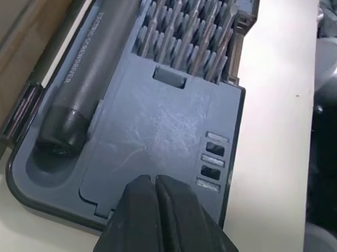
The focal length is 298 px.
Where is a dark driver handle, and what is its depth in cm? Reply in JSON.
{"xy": [91, 62], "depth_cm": 11.6}
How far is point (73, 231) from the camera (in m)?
0.11
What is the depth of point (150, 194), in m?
0.08
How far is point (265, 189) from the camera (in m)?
0.13
